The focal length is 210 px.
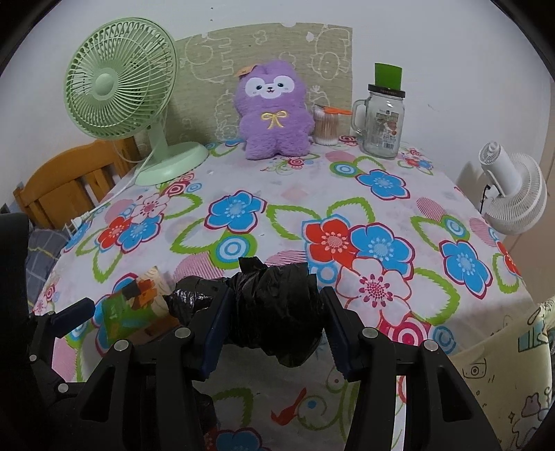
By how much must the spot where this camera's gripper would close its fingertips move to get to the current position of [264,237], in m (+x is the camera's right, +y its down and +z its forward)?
(-0.013, -0.037, 0.092)

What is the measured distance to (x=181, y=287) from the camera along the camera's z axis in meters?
0.126

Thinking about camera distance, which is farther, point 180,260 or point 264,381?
point 180,260

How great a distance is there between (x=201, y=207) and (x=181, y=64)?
37.5cm

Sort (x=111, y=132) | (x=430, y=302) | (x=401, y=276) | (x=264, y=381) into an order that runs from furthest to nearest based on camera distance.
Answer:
(x=111, y=132), (x=401, y=276), (x=430, y=302), (x=264, y=381)

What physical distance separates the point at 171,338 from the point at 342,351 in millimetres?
68

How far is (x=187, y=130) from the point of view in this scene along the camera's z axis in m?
0.449

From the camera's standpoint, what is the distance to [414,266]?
178 millimetres

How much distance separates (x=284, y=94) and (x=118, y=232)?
13.87 inches

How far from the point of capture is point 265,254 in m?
0.205

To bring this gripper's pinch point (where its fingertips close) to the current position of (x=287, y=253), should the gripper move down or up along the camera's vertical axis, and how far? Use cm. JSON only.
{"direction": "up", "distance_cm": 2.1}

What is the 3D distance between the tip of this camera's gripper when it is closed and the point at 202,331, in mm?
60

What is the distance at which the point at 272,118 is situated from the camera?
0.323 meters

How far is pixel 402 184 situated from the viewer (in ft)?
0.934

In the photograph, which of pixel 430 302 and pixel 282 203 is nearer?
pixel 430 302

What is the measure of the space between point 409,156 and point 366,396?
1.539ft

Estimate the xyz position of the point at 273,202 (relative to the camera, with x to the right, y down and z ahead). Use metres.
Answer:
(-0.003, -0.044, 0.266)

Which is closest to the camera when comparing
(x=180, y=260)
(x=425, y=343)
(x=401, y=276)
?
(x=425, y=343)

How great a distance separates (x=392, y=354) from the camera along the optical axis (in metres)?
0.061

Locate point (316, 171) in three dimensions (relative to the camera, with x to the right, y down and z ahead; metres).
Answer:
(0.063, -0.102, 0.317)

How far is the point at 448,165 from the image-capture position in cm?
48.3

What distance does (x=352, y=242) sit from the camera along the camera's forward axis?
8.17 inches

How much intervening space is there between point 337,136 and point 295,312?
413 mm

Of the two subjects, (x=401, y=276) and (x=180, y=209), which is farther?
(x=180, y=209)

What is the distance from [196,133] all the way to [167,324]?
1.534ft

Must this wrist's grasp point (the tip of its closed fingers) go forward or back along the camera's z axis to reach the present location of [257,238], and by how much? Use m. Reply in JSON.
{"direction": "forward", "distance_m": 0.092}

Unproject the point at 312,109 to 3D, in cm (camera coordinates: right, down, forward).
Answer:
(7.6, -26.9, 38.4)
